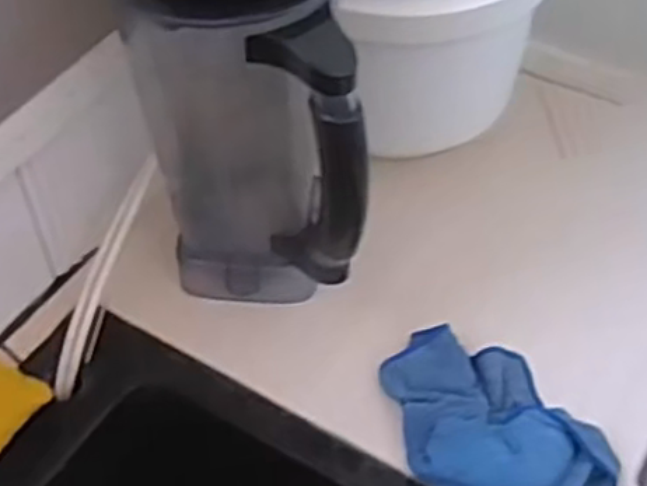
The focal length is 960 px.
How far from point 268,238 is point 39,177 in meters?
0.171

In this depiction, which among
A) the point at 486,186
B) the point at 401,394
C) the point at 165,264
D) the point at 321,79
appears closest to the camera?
the point at 321,79

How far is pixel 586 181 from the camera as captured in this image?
856mm

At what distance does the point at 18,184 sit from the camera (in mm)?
681

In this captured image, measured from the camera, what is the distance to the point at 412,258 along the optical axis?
832 mm

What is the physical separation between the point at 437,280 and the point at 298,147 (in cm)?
21.5

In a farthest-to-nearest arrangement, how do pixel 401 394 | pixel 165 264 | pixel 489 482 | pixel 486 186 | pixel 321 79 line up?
pixel 486 186 > pixel 165 264 > pixel 401 394 > pixel 489 482 > pixel 321 79

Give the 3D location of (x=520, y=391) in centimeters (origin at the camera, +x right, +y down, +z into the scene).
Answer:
(14.1, 10.6, 68.8)

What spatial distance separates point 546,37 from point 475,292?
281 mm

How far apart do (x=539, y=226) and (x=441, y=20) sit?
206mm

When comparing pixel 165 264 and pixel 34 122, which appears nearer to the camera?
pixel 34 122

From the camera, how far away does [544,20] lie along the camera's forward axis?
0.917m

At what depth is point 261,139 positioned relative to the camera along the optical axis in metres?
0.645

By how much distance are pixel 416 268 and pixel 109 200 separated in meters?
0.262

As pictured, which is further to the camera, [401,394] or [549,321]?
[549,321]

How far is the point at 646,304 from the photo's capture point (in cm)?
76.9

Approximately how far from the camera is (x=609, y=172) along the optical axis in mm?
855

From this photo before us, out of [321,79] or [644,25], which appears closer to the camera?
[321,79]

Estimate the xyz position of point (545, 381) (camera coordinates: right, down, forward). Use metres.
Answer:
(0.170, 0.106, 0.738)

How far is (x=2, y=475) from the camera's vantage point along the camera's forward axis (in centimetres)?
66.1

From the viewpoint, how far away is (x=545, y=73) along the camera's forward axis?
0.935 meters

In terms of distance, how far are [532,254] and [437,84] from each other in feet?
0.547

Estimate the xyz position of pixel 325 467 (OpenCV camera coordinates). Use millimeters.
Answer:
(1, 154, 662)
